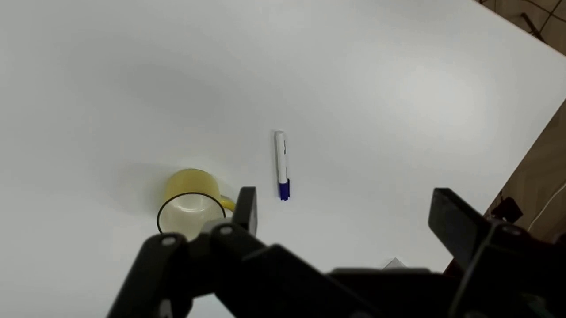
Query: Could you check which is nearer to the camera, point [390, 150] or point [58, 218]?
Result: Point [58, 218] is the nearer one.
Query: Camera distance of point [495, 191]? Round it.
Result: Somewhere near 74 centimetres.
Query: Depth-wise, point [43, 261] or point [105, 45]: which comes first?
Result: That's point [105, 45].
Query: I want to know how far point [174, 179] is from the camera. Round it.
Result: Somewhere near 51 centimetres.
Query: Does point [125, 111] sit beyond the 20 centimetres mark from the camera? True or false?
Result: True.
